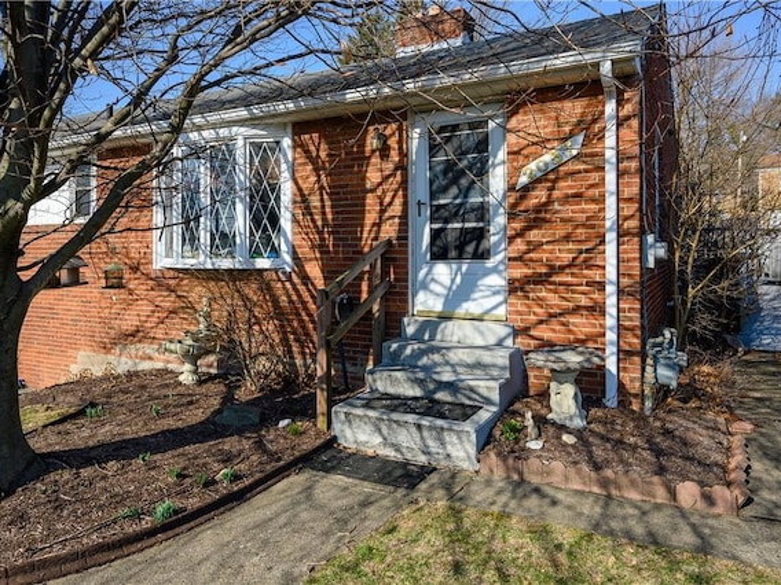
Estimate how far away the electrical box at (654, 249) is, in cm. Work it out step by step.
Edges: (651, 233), (651, 269)
Real span ≈ 34.0 cm
Span in pixels = 269 − 233 = 36 px
Focal length ≈ 600 px
Distance from the camera = focal length × real span / span in pixels = 600 × 34.0 / 36 = 566.7 cm
